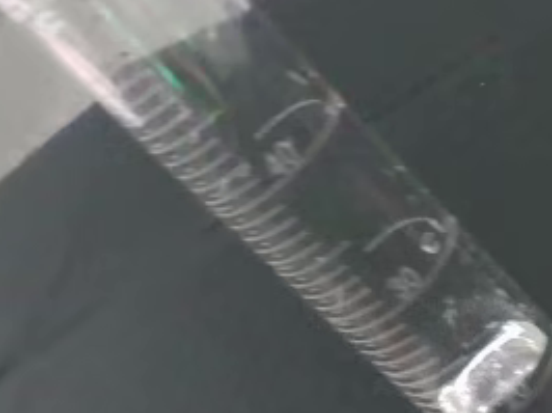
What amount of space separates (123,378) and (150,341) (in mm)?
20

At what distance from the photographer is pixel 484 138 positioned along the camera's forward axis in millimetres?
462

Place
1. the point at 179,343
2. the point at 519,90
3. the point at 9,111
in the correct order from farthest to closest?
the point at 9,111
the point at 179,343
the point at 519,90

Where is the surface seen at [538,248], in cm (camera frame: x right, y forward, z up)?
(8.0, 38.3, -1.3)

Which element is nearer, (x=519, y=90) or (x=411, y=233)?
(x=411, y=233)

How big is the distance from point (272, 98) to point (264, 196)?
0.015 meters

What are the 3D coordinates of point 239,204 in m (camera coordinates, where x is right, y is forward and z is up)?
(-0.006, 0.195, 0.000)

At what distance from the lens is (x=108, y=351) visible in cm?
58.4

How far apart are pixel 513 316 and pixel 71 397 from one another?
0.396 metres

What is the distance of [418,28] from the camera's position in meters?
0.589

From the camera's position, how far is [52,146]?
3.192 feet

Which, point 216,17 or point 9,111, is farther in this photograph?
point 9,111

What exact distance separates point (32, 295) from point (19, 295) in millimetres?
21

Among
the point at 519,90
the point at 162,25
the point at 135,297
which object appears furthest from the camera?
the point at 135,297

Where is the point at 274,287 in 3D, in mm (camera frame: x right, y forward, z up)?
(0, 500, -32)

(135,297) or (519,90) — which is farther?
(135,297)

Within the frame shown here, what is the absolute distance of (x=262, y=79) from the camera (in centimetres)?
18.6

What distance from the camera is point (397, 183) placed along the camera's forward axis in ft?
0.663

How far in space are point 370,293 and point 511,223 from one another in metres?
0.209

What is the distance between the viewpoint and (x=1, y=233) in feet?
2.944

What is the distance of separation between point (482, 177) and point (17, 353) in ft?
1.081

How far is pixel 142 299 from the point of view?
1.970ft

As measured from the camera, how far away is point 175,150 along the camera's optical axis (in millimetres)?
189
